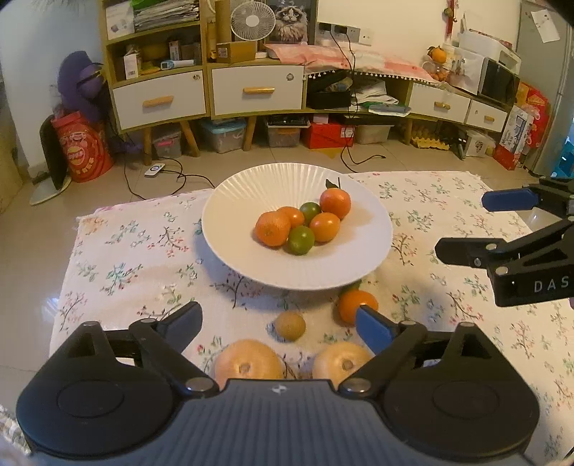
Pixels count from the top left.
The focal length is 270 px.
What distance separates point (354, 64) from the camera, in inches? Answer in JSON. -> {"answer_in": 36.0}
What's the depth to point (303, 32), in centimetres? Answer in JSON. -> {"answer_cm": 96.7}
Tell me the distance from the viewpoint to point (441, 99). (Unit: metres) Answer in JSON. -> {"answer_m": 1.063}
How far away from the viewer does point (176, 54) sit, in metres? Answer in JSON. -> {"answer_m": 0.835}
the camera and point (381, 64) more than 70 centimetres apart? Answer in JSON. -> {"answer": true}
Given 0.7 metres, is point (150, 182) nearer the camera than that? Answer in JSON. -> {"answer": false}
